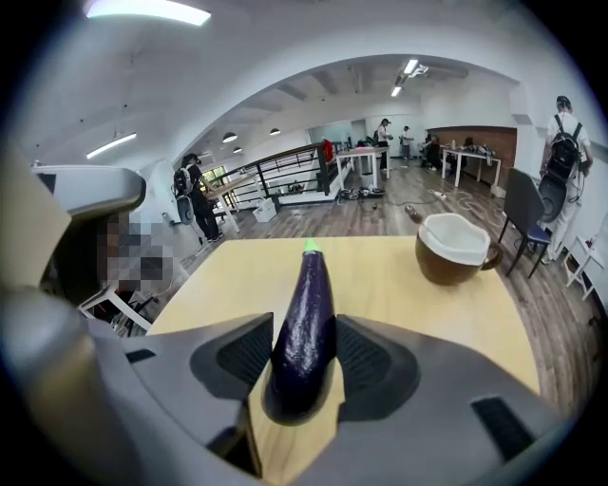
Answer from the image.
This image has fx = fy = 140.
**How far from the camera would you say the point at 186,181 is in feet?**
5.8

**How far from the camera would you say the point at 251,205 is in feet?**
11.3

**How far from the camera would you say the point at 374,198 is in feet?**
7.3

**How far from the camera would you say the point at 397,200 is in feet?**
6.7

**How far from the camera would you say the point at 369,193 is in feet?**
7.4

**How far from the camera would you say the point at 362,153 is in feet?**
7.3

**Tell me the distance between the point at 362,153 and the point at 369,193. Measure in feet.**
2.5

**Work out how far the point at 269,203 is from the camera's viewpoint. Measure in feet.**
8.2

